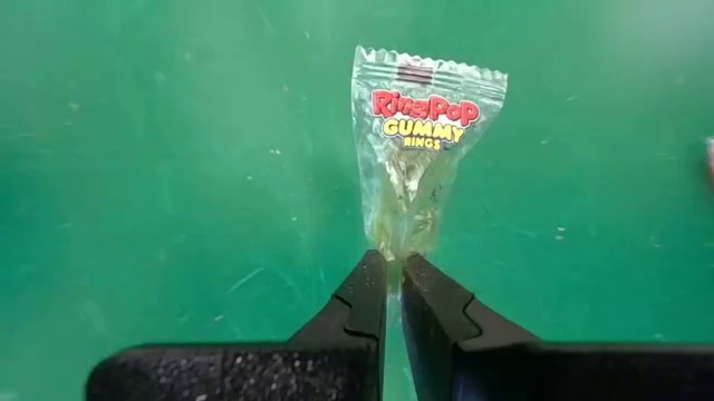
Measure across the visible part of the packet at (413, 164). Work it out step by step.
Actual size ≈ 5.3 cm
Endpoints: (397, 262), (432, 60)
Apparent size = sqrt((432 - 397)^2 + (262 - 60)^2) = 205 px
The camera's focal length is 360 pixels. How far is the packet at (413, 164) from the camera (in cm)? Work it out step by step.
Depth = focal length * actual size / apparent size = 360 * 5.3 / 205 = 9.3 cm
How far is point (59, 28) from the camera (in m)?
0.146
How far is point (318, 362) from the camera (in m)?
0.036
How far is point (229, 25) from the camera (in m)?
0.159
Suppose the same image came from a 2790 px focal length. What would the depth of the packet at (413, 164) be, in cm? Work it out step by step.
Depth = focal length * actual size / apparent size = 2790 * 5.3 / 205 = 72.1 cm
